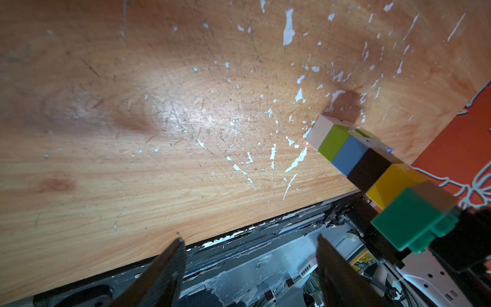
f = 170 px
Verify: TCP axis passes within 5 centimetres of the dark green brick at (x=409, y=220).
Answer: no
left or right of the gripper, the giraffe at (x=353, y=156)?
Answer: right
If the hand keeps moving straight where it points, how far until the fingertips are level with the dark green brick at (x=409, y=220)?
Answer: 0.8 inches
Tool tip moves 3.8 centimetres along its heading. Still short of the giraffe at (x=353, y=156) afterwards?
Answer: yes
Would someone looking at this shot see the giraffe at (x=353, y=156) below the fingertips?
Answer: no
